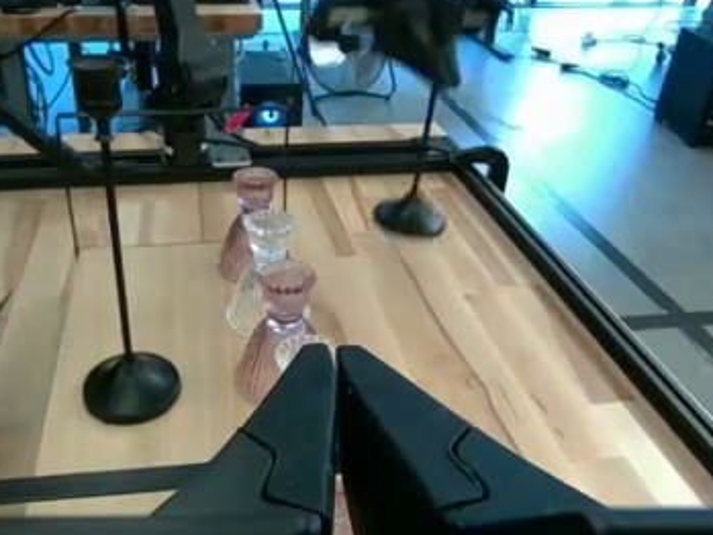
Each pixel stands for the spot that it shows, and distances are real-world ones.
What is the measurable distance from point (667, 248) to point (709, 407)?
2.838ft

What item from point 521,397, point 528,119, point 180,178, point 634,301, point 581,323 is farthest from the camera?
point 528,119

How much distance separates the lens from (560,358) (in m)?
0.611

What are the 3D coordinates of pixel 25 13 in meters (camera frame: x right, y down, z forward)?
(-0.829, -0.639, 1.585)

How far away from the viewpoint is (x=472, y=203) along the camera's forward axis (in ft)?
2.826

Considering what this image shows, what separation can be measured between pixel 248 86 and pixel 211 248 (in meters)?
1.595

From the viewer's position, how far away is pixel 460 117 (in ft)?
11.995

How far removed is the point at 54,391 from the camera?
45.4cm

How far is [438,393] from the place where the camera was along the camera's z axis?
55.7cm

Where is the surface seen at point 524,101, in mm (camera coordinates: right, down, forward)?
(946, -953, 3952)

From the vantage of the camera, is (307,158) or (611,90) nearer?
(307,158)

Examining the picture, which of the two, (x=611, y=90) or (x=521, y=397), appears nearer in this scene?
(x=521, y=397)

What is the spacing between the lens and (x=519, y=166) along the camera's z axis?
3.134m

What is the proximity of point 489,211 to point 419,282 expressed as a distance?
0.642ft

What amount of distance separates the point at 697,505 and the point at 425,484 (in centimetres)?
49.8

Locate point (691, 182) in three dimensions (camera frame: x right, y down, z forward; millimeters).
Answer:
(1464, -373, 3109)

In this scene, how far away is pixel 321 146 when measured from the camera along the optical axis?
3.086 ft

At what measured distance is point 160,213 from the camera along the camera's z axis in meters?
0.780

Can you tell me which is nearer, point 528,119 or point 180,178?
point 180,178

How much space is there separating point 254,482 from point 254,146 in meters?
0.881

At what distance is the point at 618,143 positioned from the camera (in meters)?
3.463

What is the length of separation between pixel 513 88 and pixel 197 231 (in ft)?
12.157

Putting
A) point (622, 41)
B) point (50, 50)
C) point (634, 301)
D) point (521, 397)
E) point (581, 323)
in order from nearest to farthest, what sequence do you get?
point (521, 397), point (581, 323), point (50, 50), point (634, 301), point (622, 41)
